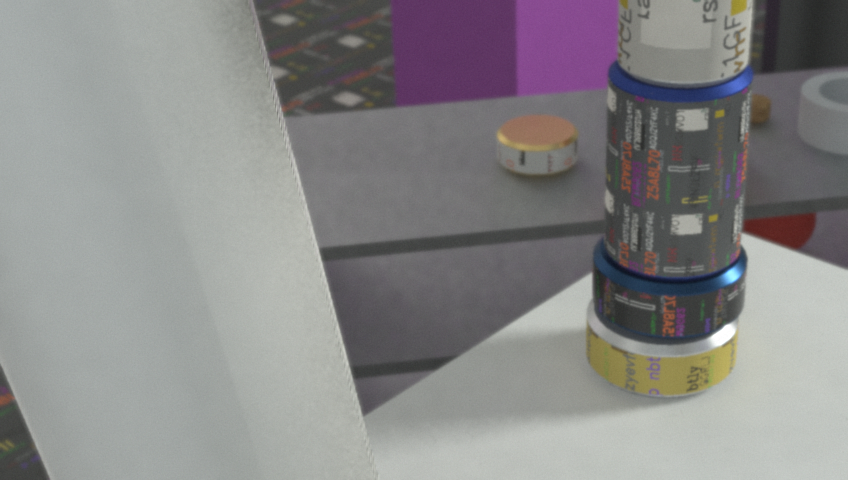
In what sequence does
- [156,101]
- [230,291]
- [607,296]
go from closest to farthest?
[156,101], [230,291], [607,296]

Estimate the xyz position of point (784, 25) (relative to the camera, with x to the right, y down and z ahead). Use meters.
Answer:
(0.802, -0.477, 3.141)

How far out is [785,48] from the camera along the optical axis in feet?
10.43

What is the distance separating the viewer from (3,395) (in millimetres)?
2402

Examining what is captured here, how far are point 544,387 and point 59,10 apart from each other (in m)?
0.57

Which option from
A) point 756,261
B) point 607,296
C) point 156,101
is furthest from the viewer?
point 756,261

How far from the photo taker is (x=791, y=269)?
0.89 meters

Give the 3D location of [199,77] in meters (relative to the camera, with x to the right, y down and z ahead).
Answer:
(-0.043, -0.031, 0.271)

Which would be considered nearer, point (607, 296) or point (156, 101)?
point (156, 101)

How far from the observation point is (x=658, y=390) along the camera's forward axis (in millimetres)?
771

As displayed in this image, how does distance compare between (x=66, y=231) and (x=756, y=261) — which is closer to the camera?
(x=66, y=231)

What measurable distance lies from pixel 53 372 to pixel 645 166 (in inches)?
18.57

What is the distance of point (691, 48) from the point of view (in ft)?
2.25

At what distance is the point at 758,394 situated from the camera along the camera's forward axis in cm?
77.8

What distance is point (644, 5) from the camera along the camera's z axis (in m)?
0.69

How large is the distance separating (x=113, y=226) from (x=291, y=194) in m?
0.04

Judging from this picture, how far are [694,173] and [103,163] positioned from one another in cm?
49.2

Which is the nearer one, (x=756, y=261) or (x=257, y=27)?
(x=257, y=27)

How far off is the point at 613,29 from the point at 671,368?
2.50 metres

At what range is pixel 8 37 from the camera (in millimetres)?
250

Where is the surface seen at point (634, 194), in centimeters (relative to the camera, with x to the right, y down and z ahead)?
(10.9, -2.4, 73.3)

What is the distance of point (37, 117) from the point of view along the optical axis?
0.849 ft

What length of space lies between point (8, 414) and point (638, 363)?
1794 millimetres
